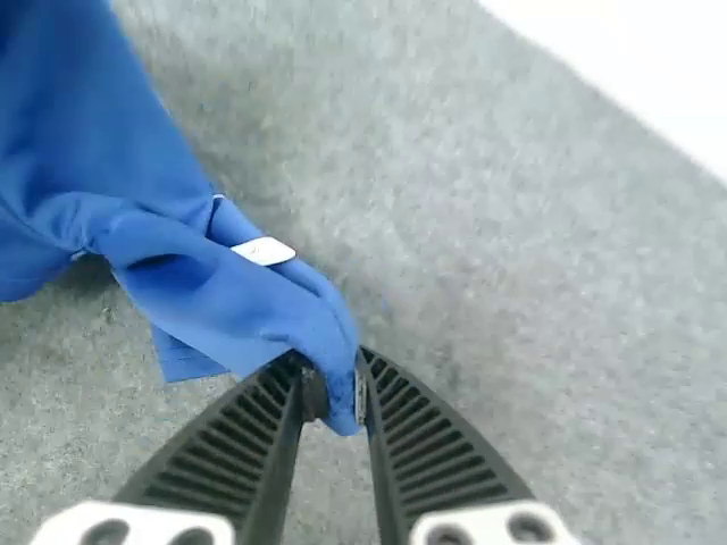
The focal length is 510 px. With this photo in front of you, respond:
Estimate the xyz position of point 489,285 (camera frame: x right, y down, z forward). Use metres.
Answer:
(0.085, 0.009, 0.382)

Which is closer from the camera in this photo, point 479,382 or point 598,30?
point 479,382

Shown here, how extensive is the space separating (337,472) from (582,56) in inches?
16.44

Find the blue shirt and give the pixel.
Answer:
(170, 261)

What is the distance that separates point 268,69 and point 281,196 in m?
0.098

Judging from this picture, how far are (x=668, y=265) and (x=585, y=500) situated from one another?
0.724 feet

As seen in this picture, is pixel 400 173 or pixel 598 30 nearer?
pixel 400 173

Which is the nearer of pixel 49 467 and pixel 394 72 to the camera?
pixel 49 467

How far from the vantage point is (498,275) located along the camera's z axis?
388mm

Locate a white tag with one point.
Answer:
(264, 252)

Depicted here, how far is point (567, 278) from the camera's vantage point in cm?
41.1

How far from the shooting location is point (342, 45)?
0.396 m

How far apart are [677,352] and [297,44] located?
1.291 ft

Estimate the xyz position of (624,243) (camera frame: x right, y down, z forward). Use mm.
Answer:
(215, -25, 442)

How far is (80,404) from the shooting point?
0.895 ft

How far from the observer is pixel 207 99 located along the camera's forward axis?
0.345 meters

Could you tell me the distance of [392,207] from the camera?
14.65 inches

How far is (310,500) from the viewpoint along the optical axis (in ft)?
0.984

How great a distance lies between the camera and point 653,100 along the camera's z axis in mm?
481
